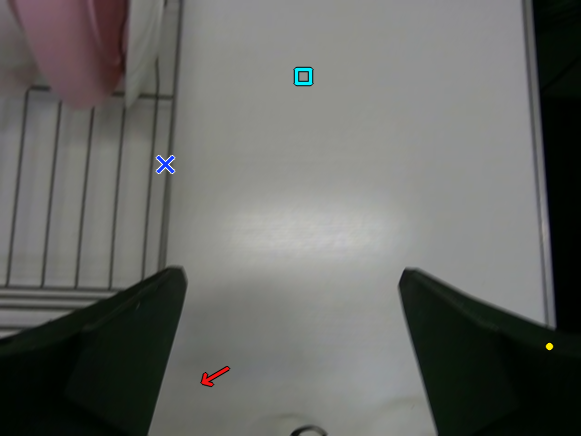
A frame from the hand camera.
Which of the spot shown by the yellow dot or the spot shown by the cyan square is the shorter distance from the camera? Between the spot shown by the yellow dot and the spot shown by the cyan square, the lens is nearest to the spot shown by the yellow dot.
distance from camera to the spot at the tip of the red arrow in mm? The distance between the lens and the spot at the tip of the red arrow is 356 mm.
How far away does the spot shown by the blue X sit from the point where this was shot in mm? The depth of the spot shown by the blue X is 375 mm.
